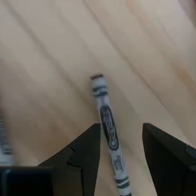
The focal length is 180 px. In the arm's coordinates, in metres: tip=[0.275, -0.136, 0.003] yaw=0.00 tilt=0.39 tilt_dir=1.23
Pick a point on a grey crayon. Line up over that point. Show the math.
Grey crayon: pixel (108, 124)
Going straight down, the gripper lands at: (120, 126)
Error right in the picture ≈ -0.008 m
Error up in the picture ≈ 0.002 m
Picture right, in the arm's axes = (cos(yaw), sin(yaw)) = (cos(0.00), sin(0.00)) = (1.000, 0.000)
Picture up, in the arm's axes = (-sin(yaw), cos(yaw)) = (0.000, 1.000)
Move = error right × picture right + error up × picture up = -0.008 × (1.000, 0.000) + 0.002 × (0.000, 1.000) = (-0.008, 0.002) m
Target = tip + move = (0.275, -0.136) + (-0.008, 0.002) = (0.267, -0.134) m
Length of the move = √((-0.008)² + 0.002²) = 0.008 m
Lined up before moving (within 0.02 m)? 0.008 < 0.02, so yes
